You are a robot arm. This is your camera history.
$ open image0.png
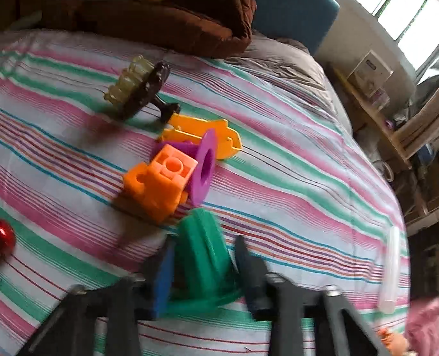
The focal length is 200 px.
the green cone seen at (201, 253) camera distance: 10.2 cm
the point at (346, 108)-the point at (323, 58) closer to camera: the point at (346, 108)
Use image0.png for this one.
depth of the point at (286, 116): 27.3 cm
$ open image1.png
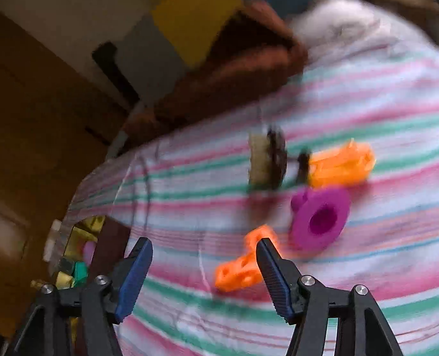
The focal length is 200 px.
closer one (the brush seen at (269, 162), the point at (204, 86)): the brush seen at (269, 162)
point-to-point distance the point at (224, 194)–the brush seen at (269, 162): 8.6 cm
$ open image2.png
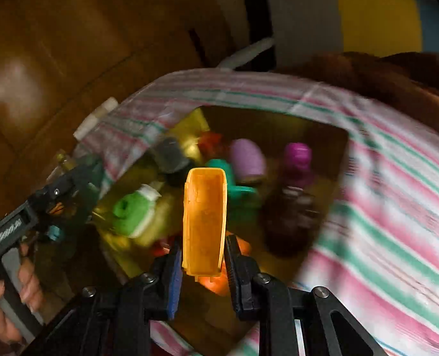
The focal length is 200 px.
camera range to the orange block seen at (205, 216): 11.9 cm
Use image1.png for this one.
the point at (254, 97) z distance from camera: 30.2 cm
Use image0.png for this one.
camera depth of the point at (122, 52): 21.6 cm
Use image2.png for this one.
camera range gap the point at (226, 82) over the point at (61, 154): 13.3 cm
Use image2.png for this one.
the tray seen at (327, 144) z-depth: 24.0 cm
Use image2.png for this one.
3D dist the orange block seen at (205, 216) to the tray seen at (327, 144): 21.1 cm
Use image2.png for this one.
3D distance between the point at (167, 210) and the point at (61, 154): 35.5 cm
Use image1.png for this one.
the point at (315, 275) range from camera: 13.4 cm
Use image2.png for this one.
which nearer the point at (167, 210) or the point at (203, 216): the point at (203, 216)
